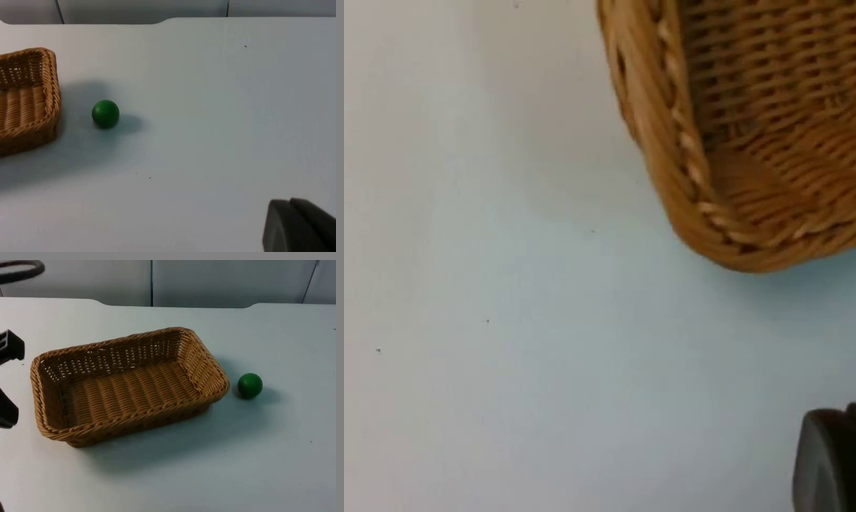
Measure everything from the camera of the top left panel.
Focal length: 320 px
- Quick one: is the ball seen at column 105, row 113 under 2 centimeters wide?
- no
